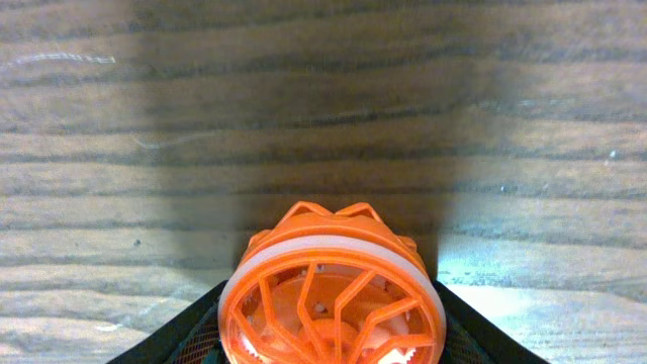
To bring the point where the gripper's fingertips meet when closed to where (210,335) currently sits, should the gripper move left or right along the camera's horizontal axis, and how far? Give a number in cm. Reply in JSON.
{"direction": "left", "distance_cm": 2.6}

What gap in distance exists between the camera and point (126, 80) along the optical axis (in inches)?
3.07

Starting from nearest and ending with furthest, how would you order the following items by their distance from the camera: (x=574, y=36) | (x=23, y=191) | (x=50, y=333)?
1. (x=574, y=36)
2. (x=23, y=191)
3. (x=50, y=333)

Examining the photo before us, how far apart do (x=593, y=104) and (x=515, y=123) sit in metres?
0.02

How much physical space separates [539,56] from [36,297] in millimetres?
159

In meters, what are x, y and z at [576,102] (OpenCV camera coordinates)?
(0.057, -0.018, 0.074)

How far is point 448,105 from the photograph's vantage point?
0.08 m

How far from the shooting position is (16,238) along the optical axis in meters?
0.10

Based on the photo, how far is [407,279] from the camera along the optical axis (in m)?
0.07

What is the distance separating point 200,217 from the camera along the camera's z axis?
9.1cm

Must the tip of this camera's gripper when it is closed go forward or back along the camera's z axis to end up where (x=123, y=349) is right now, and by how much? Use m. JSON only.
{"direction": "forward", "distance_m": 0.018}

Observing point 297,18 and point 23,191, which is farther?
point 23,191

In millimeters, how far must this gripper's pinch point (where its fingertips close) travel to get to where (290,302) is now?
27

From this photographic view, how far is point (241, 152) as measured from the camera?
8.3cm

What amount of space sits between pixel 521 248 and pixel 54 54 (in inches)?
5.01

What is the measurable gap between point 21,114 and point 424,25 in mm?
100

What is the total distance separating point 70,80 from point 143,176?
28 mm

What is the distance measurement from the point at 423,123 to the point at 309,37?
0.03 meters

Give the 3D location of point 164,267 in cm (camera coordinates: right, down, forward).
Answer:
(-4.8, 2.6, 9.8)

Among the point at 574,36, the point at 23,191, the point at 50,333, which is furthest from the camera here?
the point at 50,333

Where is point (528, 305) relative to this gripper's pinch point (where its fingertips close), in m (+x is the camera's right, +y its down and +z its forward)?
(0.061, 0.003, 0.001)

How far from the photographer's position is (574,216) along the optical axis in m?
0.08

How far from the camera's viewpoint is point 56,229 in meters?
0.10

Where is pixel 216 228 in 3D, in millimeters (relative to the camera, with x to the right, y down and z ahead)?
(-30, 13, 92)

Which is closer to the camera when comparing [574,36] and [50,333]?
[574,36]

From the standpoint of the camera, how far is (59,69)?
0.08 meters
